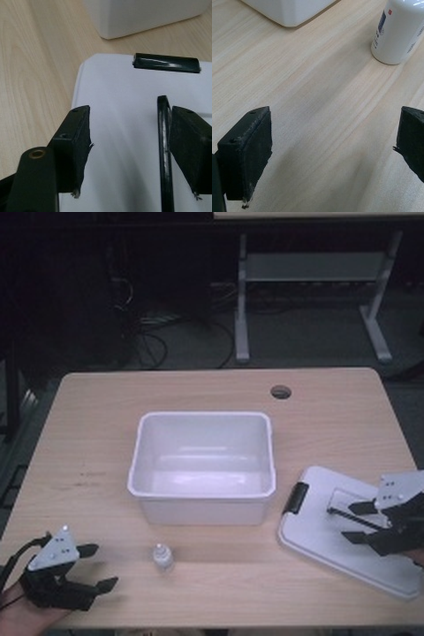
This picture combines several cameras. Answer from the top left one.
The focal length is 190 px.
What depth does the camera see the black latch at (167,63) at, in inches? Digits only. 7.8
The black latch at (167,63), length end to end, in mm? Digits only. 69
